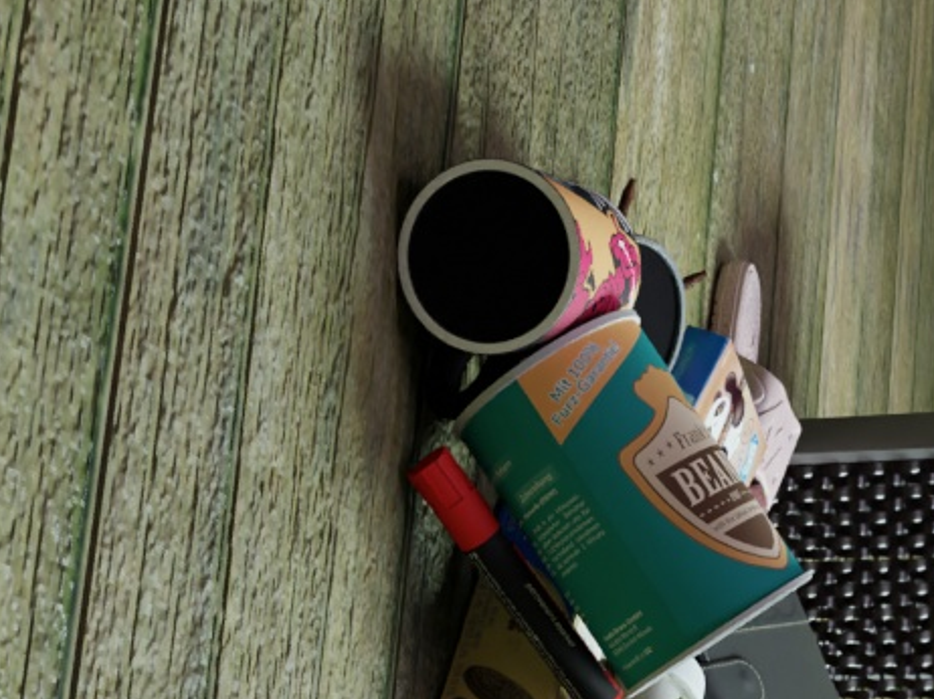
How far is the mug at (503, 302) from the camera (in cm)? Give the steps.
Edges: (454, 167), (452, 416)
True span ≈ 11.2 cm
Apparent span = √((454 − 452)² + (416 − 167)²) = 249 px
Focal length ≈ 1860 px
Distance = focal length × true span / apparent span = 1860 × 11.2 / 249 = 83.7 cm
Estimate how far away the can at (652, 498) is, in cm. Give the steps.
Edges: (530, 354), (721, 638)
True span ≈ 15.4 cm
Apparent span = √((721 − 530)² + (638 − 354)²) = 342 px
Distance = focal length × true span / apparent span = 1860 × 15.4 / 342 = 83.8 cm
